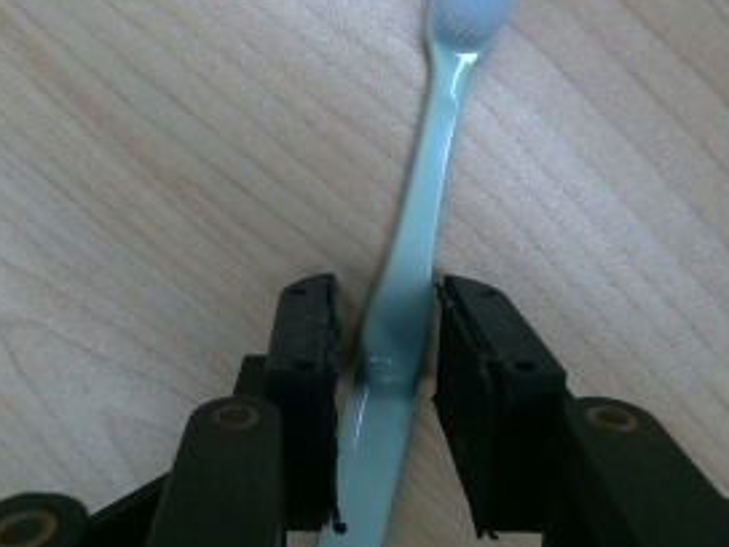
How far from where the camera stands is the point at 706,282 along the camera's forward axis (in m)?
0.114

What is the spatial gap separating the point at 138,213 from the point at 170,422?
42mm

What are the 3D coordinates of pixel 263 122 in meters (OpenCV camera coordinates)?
(-0.018, -0.027, 0.103)

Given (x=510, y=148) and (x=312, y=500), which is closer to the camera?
(x=312, y=500)

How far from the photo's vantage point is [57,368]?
0.109m

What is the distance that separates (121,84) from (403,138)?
5.0 cm

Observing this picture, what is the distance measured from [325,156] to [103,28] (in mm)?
44

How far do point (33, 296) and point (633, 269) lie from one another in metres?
0.113

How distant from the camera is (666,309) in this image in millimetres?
114

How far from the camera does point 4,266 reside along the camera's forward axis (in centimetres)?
10.5

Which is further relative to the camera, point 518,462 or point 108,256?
point 108,256

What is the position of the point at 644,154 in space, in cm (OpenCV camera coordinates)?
(5.0, -2.2, 10.8)

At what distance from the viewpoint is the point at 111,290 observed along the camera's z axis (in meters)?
0.107

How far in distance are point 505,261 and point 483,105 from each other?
29mm

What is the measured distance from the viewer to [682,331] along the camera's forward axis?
116 millimetres

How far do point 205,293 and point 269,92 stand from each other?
0.038 meters

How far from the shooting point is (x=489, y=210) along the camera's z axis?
0.108m

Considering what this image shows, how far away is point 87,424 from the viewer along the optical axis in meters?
0.112

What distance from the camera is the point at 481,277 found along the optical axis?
0.365 ft

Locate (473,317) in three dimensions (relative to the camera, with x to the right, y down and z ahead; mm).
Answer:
(15, 6, 81)

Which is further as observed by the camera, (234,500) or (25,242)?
(25,242)
